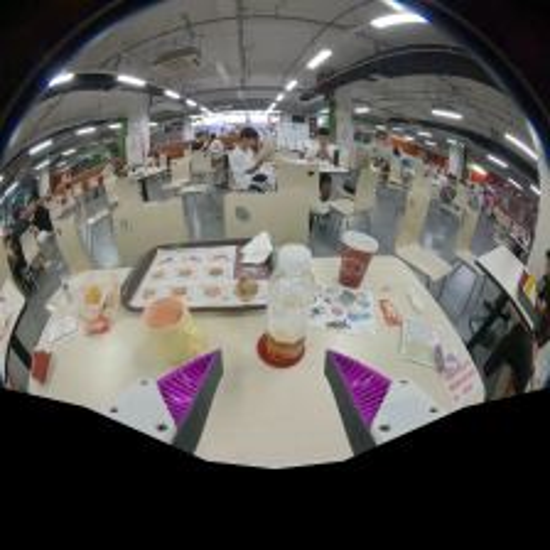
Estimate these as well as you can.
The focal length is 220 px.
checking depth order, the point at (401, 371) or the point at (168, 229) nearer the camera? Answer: point at (401, 371)
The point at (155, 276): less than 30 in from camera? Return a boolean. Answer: True
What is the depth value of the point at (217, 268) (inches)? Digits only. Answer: 22.3
